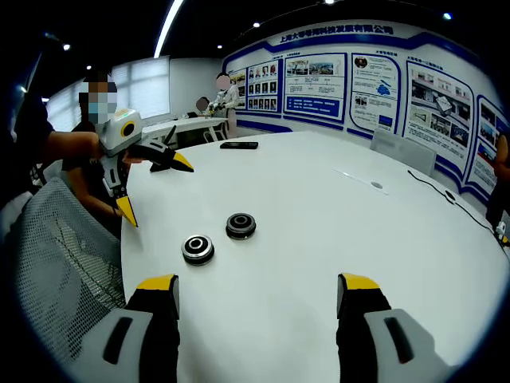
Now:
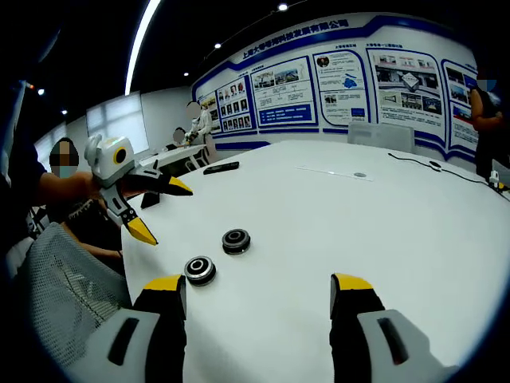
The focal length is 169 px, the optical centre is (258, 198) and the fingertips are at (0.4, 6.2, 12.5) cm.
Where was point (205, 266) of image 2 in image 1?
[204, 246]
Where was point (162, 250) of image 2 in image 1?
[160, 224]
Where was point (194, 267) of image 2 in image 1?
[192, 246]
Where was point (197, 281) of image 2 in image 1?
[194, 260]
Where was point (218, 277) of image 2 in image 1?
[217, 259]
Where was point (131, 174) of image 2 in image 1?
[136, 144]
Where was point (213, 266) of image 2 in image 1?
[213, 248]
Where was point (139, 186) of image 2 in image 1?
[144, 155]
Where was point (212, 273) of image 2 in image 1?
[210, 254]
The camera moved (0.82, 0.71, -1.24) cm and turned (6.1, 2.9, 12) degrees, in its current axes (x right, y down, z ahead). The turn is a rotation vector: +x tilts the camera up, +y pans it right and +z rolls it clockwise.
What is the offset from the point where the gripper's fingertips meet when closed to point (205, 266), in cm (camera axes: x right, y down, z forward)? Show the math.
Same point in image 1: (204, 246)
Lens distortion: too large to triangulate
Depth ≈ 19.9 cm
Right of the camera ≈ -6.9 cm
Down from the camera ≈ 8.9 cm
Offset = (right, down, depth) - fingertips = (-6.9, 8.9, 19.9) - (0.4, 6.2, 12.5) = (-7.3, 2.7, 7.4) cm
Between the fingers? no
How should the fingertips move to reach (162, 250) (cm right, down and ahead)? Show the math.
Same point in image 1: (160, 224)
Lens distortion: too large to triangulate
Depth ≈ 26.6 cm
Right of the camera ≈ -17.6 cm
Down from the camera ≈ 9.6 cm
Offset = (right, down, depth) - fingertips = (-17.6, 9.6, 26.6) - (0.4, 6.2, 12.5) = (-18.0, 3.4, 14.1) cm
Between the fingers? no
